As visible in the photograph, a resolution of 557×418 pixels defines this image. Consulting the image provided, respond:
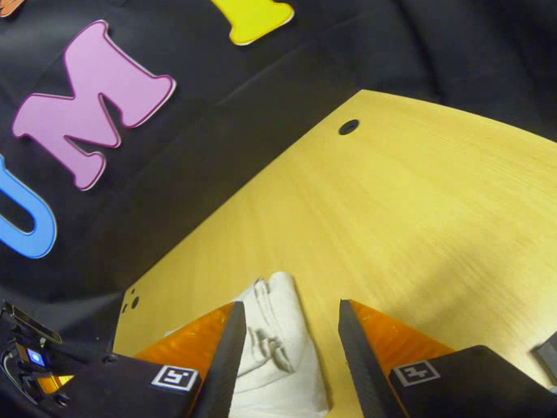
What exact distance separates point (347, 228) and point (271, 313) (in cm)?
16.5

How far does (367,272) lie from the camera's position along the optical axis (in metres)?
0.279

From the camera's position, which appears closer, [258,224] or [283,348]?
[283,348]

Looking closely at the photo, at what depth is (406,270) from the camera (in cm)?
24.4

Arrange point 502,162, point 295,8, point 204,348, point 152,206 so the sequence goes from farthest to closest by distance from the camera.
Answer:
point 152,206
point 295,8
point 502,162
point 204,348

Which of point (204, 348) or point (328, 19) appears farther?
point (328, 19)

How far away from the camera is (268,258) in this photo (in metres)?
0.422

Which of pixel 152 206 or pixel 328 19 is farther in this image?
pixel 152 206

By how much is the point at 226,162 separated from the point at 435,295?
0.550 m

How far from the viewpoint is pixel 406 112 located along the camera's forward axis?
1.408 feet

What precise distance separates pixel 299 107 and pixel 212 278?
1.597 ft

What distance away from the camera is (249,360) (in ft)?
0.838

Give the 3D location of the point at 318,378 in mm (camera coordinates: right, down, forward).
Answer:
(38, 194, 206)

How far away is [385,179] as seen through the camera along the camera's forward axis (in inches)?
14.10

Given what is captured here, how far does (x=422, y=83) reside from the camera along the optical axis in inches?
20.69

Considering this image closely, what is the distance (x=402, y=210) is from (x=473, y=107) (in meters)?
0.445

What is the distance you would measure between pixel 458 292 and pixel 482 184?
142 mm

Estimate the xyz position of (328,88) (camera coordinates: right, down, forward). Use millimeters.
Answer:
(124, -341, 578)

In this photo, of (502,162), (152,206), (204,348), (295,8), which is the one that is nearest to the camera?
(204,348)

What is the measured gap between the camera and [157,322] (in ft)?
1.743

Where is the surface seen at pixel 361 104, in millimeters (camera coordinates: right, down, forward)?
(200, -286, 558)

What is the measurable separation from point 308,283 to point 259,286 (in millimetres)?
73

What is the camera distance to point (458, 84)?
1.459ft
